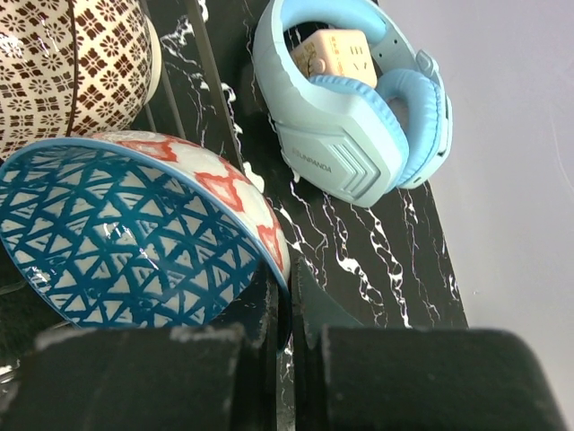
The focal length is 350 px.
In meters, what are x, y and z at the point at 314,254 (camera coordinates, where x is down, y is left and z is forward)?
(0.034, -0.023, 0.340)

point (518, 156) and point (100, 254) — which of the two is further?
point (518, 156)

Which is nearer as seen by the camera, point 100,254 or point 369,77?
point 100,254

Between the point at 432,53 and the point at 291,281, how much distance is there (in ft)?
1.472

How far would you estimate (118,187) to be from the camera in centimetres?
15.5

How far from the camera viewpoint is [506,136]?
422 millimetres

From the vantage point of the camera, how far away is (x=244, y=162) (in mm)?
303

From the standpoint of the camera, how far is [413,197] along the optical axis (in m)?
0.439

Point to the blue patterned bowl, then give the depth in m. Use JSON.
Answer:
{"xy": [126, 242], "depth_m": 0.167}

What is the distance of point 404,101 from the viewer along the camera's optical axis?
32.4cm

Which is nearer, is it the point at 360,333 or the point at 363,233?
the point at 360,333

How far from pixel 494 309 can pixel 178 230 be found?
504mm

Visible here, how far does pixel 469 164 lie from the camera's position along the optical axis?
464 mm

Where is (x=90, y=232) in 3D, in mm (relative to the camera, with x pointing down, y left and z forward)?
(6, 92, 159)

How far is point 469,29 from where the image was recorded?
412 millimetres

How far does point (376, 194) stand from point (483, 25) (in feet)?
0.904

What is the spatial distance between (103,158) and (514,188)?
0.461 meters

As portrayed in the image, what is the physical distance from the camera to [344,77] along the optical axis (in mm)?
270

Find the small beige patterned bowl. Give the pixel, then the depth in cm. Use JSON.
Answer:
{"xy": [72, 63], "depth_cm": 13.5}
